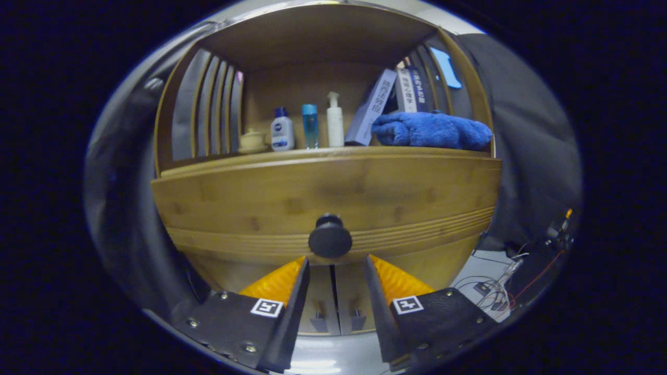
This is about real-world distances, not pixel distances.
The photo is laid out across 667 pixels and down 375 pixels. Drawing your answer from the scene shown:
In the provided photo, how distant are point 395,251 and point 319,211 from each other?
106 mm

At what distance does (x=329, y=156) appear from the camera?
0.521ft

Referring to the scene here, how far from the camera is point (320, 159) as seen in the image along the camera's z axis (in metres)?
0.16

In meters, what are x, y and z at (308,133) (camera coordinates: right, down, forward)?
(-0.077, -0.190, 0.434)

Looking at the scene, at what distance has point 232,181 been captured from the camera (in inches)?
6.11

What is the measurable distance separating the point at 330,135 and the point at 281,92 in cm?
24.9

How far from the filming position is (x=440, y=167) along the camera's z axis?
170mm

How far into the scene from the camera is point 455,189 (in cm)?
18.0

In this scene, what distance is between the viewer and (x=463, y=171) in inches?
6.99

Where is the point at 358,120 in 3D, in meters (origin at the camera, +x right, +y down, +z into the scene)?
(0.056, -0.213, 0.388)

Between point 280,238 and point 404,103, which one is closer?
point 280,238

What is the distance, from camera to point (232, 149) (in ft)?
1.36

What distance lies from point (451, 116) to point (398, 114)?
8.2cm

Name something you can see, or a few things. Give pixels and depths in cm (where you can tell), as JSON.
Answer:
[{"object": "countertop", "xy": [333, 152], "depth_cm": 16.1}, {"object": "white pump bottle", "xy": [334, 121], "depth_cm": 43.2}, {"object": "round black knob", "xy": [330, 238]}, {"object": "small cream pot", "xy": [252, 140], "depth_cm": 39.1}, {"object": "blue-capped bottle", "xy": [309, 126], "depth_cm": 42.5}, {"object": "blue towel", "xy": [432, 130], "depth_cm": 17.9}]

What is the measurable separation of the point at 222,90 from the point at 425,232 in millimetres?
570

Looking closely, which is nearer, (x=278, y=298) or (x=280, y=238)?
(x=278, y=298)

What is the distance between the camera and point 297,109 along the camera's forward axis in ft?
1.53

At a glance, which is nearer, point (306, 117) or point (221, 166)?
point (221, 166)
